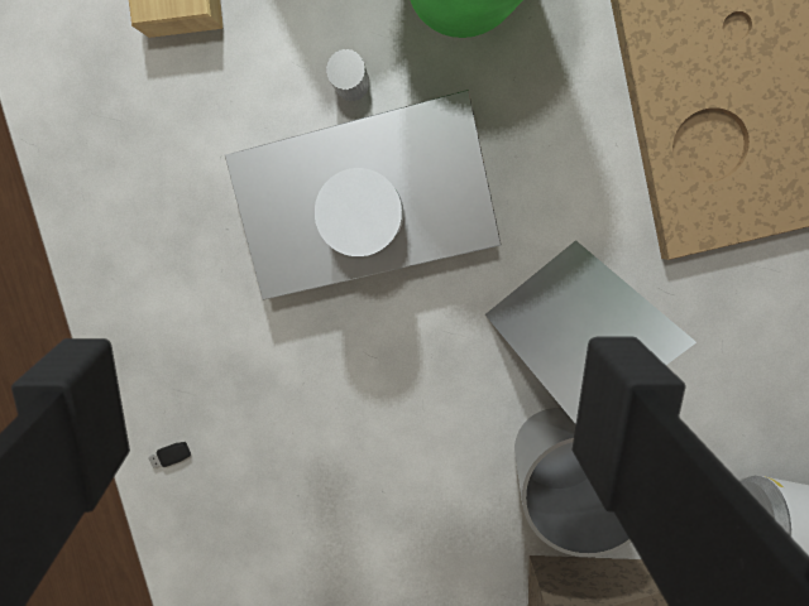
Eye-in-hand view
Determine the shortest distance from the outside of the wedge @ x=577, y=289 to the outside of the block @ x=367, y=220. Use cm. 2.7
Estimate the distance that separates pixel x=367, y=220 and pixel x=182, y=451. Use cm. 19.5
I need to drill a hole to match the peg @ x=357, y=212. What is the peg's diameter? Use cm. 4.1
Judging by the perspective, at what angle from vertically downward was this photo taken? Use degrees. 8
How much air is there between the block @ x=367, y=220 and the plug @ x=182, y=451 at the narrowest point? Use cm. 10.9
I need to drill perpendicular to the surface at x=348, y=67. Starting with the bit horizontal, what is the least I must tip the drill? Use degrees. 90
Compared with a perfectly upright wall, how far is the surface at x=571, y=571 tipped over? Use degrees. 0
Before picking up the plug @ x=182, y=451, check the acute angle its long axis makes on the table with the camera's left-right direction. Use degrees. 21
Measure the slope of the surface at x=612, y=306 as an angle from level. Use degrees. 48
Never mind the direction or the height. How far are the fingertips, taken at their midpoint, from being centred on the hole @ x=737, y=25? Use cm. 21.3
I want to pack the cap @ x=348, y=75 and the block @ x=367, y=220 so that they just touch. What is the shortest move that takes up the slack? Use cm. 1.4
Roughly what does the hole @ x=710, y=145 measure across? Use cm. 3.7
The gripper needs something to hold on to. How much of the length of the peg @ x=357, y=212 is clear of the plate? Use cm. 4.2
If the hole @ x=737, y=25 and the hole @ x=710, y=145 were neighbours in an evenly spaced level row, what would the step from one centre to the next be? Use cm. 5.9
